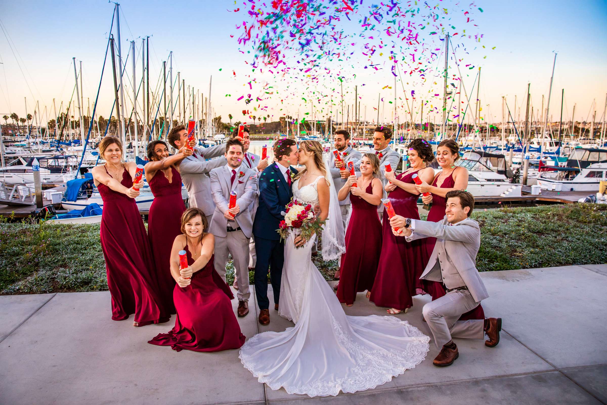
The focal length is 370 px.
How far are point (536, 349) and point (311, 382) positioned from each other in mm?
2445

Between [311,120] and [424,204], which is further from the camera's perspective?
[311,120]

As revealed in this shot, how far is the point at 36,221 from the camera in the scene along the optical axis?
12227 millimetres

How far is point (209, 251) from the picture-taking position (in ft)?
13.5

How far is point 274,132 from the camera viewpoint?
8.83 metres

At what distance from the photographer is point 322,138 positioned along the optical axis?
1538 cm

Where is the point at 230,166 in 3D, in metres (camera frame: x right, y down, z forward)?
(-0.97, -0.48, 4.92)

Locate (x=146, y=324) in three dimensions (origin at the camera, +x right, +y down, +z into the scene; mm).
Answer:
(-1865, 1451, 4398)

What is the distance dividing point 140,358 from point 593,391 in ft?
13.7

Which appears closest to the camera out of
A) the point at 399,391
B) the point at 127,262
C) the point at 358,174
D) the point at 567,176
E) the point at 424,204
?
the point at 399,391

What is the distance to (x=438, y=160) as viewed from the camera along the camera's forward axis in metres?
4.70

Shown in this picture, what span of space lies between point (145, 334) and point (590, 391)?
439 centimetres

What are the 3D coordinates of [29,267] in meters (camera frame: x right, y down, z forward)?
(-4.40, 1.04, 5.96)

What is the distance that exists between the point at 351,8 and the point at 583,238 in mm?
6554

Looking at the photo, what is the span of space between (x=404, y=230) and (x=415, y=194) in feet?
4.29

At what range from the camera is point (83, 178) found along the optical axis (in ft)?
57.0

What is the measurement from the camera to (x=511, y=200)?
661 inches

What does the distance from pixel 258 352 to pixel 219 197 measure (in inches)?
78.3

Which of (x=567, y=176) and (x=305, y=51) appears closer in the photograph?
(x=305, y=51)

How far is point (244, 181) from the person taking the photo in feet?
16.3

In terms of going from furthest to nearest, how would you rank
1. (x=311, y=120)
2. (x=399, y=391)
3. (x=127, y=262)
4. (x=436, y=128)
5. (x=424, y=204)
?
(x=436, y=128), (x=311, y=120), (x=424, y=204), (x=127, y=262), (x=399, y=391)

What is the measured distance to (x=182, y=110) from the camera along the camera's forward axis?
25188mm

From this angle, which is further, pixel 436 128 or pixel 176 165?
pixel 436 128
